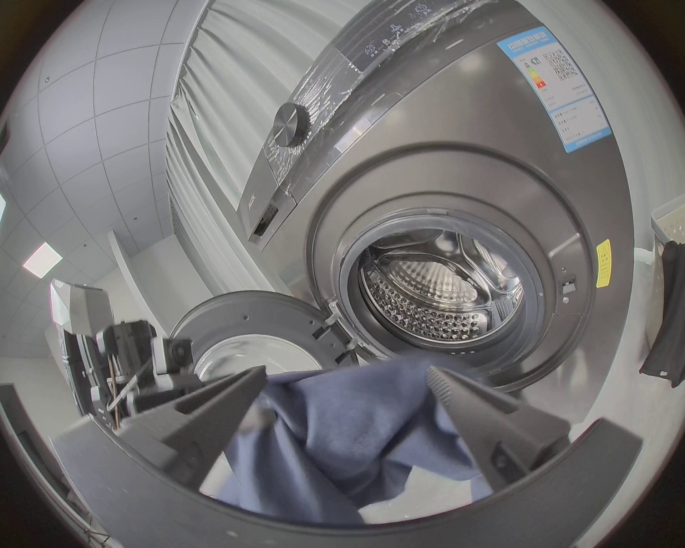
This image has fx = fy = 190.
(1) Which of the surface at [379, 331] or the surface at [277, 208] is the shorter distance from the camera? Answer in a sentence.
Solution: Weighing the surface at [379, 331] against the surface at [277, 208] for camera distance, the nearer is the surface at [277, 208].
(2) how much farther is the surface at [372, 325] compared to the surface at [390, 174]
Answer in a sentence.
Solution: Behind the surface at [390, 174], at a greater camera distance, sits the surface at [372, 325], by 19.8 cm.
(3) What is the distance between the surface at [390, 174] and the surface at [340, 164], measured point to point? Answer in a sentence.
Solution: From the surface at [390, 174] to the surface at [340, 164] it is 5.9 cm.
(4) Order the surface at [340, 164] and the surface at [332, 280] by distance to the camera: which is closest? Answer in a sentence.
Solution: Between the surface at [340, 164] and the surface at [332, 280], the lens is nearest to the surface at [340, 164].
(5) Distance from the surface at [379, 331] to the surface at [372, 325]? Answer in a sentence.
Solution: Between the surface at [372, 325] and the surface at [379, 331], the distance is 2.4 cm.
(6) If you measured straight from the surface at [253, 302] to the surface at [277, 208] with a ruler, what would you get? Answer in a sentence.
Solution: The segment joining the surface at [253, 302] and the surface at [277, 208] has a length of 17.6 cm.
